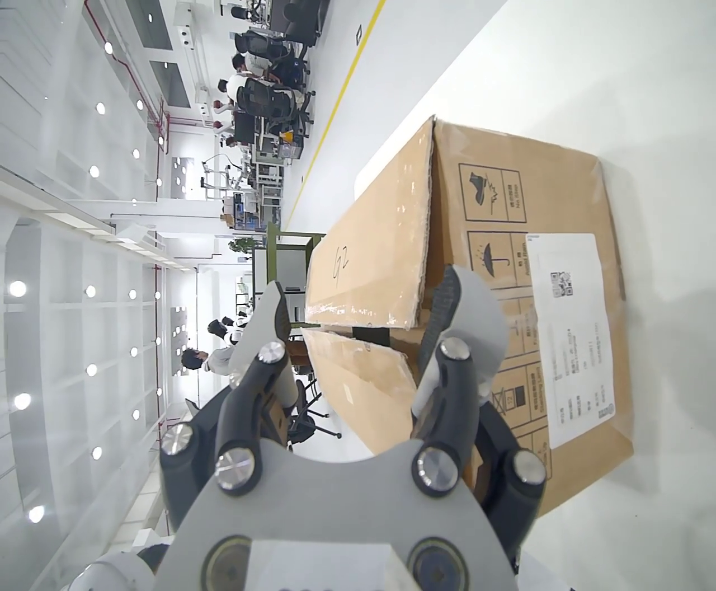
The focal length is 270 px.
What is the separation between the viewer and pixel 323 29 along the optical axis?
3359 millimetres

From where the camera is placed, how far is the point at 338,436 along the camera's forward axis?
2754mm

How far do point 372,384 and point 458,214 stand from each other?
138 mm

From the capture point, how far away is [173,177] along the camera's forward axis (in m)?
5.465

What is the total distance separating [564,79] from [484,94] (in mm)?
94

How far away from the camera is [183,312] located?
5.886 metres

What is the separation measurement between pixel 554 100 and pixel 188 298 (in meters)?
6.787

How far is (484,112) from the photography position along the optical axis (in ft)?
0.950

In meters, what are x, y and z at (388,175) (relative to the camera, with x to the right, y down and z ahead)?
(0.029, -0.077, 0.187)

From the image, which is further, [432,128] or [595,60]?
[595,60]

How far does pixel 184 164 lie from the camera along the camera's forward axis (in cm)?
548.7

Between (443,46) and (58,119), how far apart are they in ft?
17.082

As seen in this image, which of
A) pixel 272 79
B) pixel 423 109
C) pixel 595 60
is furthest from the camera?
pixel 272 79

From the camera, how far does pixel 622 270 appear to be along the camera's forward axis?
0.185 m

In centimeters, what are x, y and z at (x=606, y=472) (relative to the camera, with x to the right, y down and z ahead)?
(17.6, 12.7, 16.0)

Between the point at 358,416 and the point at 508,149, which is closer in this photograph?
the point at 508,149

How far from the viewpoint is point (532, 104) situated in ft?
0.774
